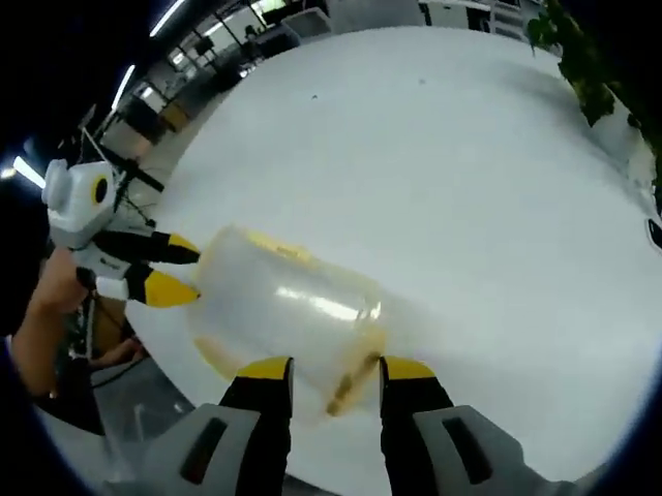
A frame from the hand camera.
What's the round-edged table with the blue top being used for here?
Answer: The tabletop is white, not blue.
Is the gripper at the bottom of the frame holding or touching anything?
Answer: Looks like the near edge of the clear, yellow-edged item.
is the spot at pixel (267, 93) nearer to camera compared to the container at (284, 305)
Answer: no
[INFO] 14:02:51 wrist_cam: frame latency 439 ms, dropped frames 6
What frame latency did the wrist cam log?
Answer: 439 ms
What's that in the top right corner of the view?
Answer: A plant with green leaves.
